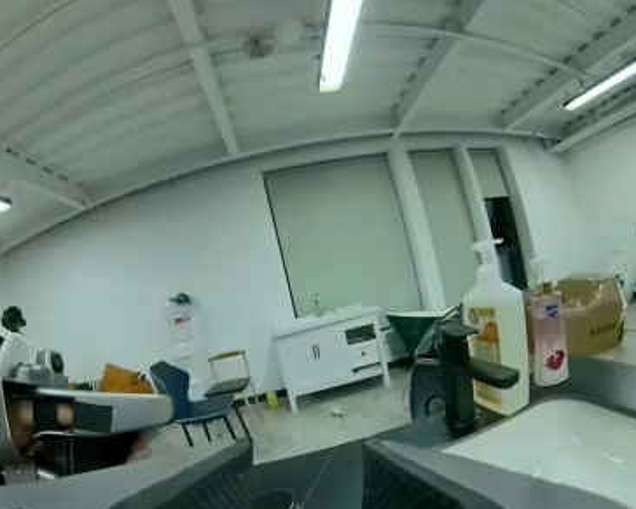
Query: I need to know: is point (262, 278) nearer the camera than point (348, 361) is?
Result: No.
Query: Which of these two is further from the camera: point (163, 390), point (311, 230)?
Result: point (311, 230)
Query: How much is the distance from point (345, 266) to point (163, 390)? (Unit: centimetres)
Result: 223
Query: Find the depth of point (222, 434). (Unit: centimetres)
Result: 184
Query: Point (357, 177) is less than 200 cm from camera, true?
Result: No.
